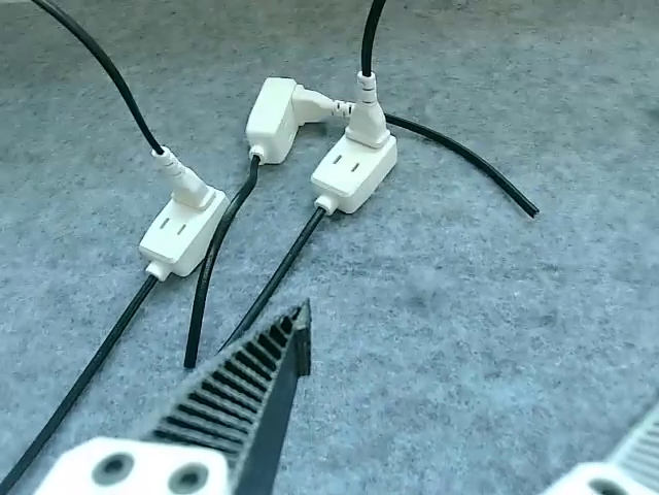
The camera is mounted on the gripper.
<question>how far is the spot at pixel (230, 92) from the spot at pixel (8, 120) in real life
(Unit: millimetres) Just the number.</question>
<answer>168</answer>
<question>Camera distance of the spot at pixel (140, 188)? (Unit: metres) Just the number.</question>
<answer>0.286</answer>
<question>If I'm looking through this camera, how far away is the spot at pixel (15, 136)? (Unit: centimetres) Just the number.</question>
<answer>33.0</answer>
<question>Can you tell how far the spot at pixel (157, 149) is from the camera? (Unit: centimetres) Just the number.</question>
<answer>21.0</answer>
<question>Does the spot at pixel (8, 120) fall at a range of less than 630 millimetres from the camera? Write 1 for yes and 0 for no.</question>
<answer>1</answer>
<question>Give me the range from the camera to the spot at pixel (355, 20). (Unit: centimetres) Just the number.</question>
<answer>34.6</answer>
